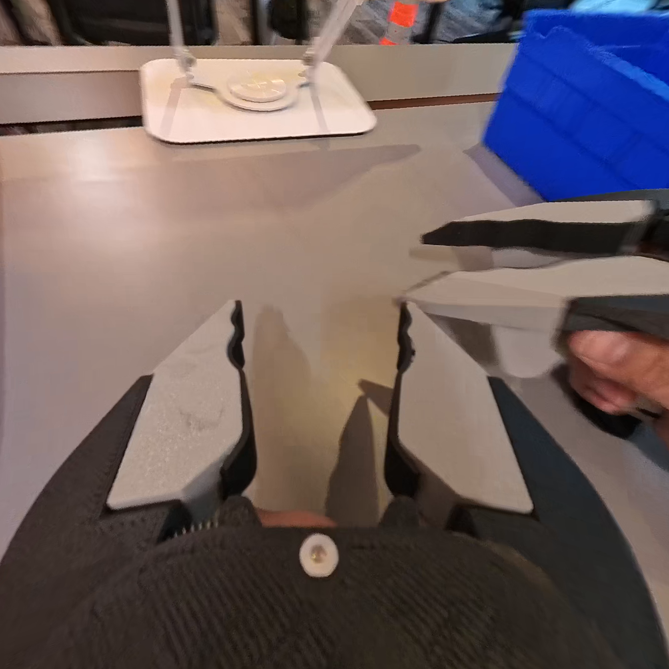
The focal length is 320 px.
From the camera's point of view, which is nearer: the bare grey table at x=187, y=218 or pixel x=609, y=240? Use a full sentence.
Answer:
In the depth comparison of the bare grey table at x=187, y=218 and pixel x=609, y=240, the closer one is pixel x=609, y=240.
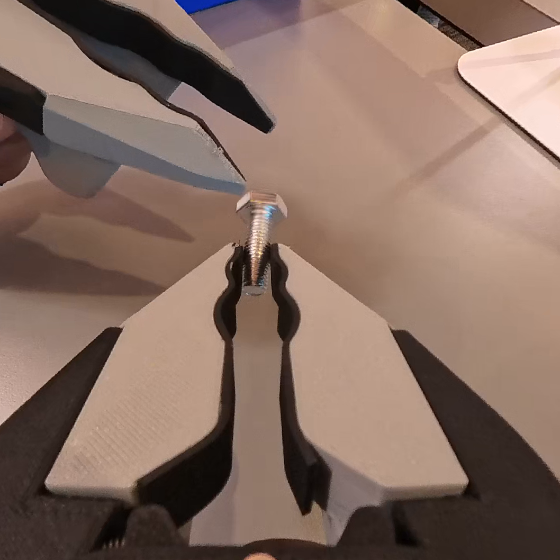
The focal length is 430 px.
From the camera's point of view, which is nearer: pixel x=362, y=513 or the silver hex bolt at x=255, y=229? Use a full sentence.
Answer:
In the depth comparison of pixel x=362, y=513 and the silver hex bolt at x=255, y=229, the closer one is pixel x=362, y=513.
